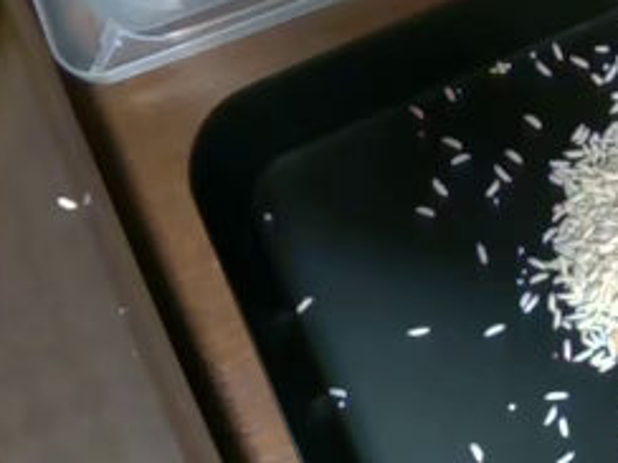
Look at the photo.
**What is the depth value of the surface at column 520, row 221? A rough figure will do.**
26 centimeters

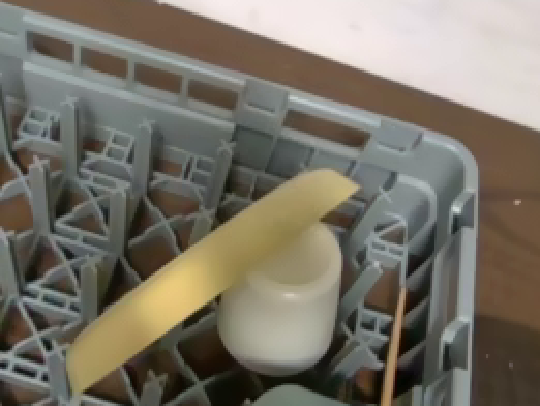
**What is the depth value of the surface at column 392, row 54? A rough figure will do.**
61 centimeters

